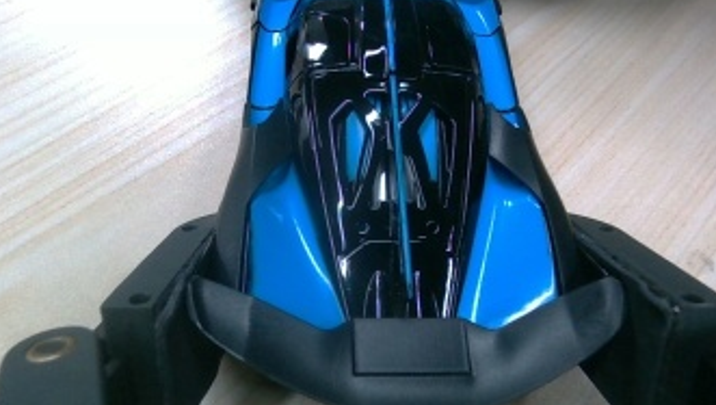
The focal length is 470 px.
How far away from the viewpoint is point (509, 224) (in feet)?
0.256

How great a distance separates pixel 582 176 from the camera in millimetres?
128

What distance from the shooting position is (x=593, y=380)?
3.12 inches

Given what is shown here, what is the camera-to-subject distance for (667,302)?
0.063 m

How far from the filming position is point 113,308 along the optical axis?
0.061m

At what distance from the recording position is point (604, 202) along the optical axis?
124 millimetres

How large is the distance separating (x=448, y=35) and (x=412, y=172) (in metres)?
0.033

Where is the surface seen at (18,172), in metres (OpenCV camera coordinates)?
(-0.090, -0.008, 0.121)

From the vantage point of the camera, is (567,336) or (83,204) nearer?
(567,336)

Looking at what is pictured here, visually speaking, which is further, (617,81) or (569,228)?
(617,81)

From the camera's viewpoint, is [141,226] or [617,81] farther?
[617,81]

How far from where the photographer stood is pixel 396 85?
8.6 cm

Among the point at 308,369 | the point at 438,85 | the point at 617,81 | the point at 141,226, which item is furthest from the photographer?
the point at 617,81

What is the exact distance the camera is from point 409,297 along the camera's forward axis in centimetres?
7.2

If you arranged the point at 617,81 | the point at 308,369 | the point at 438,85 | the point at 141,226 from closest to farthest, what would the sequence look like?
the point at 308,369
the point at 438,85
the point at 141,226
the point at 617,81

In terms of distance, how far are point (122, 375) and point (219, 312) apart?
0.048 feet

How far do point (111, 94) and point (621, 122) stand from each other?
0.150 meters

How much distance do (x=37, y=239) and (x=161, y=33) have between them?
76 mm

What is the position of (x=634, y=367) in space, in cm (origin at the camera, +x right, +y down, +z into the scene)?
(4.0, 2.4, 6.8)

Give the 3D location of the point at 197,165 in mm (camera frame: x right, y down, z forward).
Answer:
(-43, -10, 124)

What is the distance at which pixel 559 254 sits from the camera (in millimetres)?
75

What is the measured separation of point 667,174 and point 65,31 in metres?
0.186
